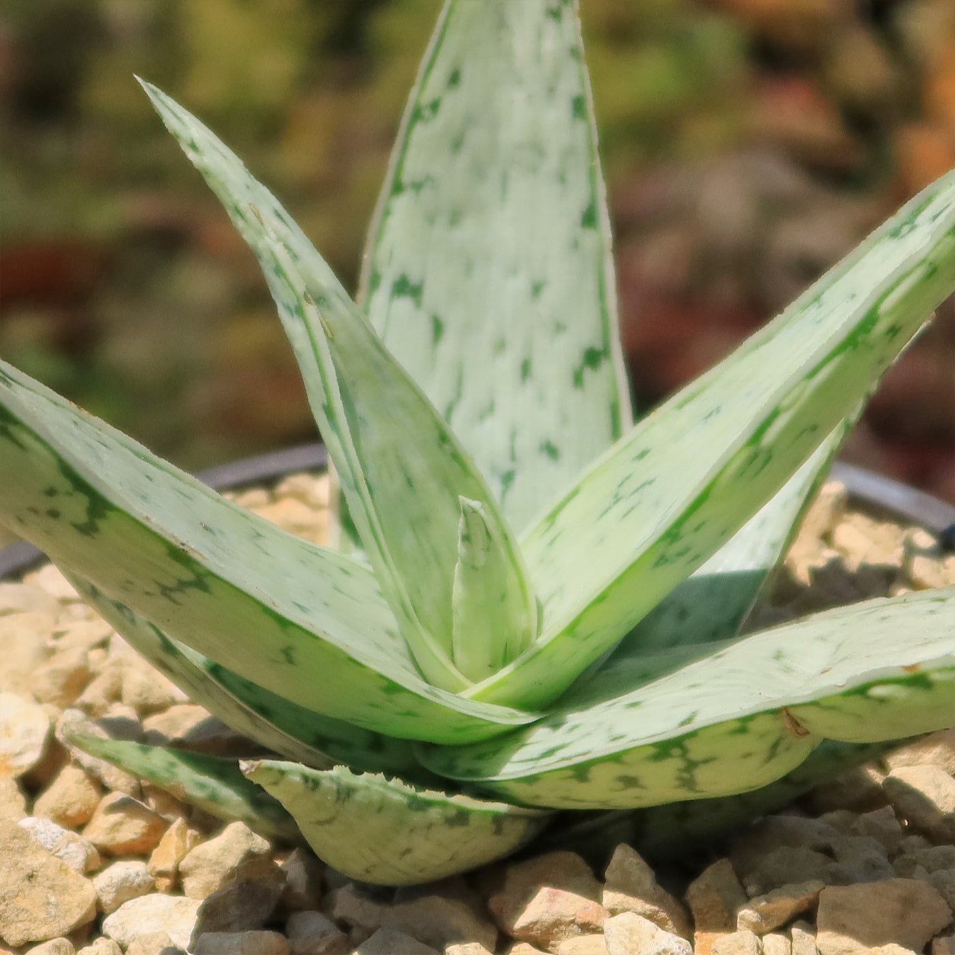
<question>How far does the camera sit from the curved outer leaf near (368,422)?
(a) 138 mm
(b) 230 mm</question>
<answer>(b)</answer>
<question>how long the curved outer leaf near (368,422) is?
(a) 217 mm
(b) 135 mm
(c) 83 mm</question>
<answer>(c)</answer>
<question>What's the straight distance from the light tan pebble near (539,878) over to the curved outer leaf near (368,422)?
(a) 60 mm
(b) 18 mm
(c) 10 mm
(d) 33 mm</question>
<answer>(a)</answer>
